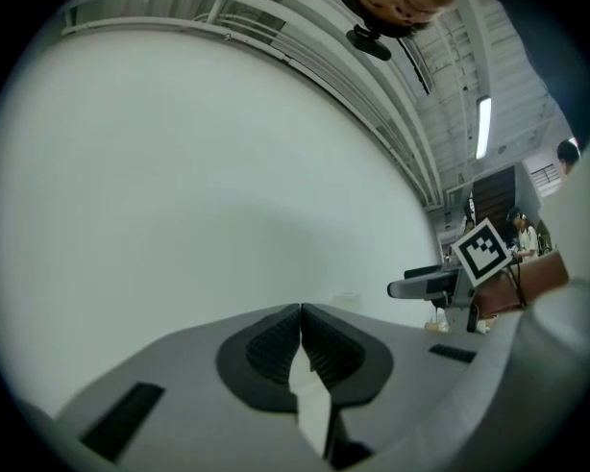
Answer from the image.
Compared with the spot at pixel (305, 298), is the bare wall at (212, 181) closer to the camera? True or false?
true

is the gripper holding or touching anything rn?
Nothing can be seen held in the gripper.

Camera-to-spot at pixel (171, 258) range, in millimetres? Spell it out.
one hundred ninety millimetres

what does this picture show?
A fisheye view past a grey and black gripper toward a large blank white surface, with a busy room, people and a black-and-white square marker off to the right.

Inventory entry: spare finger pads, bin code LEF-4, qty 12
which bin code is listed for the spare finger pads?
The bin code is LEF-4.

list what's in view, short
gripper fingers, big white surface, square marker, ceiling light, people

